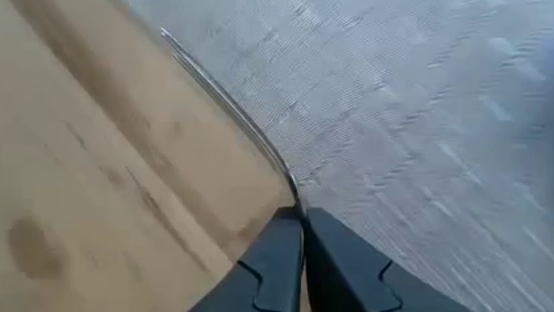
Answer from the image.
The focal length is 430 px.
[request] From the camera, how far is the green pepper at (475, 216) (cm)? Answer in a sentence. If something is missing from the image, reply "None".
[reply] None
[request] Find a thin metal utensil and give the pixel. If something is missing from the image, reply "None".
[reply] (231, 110)
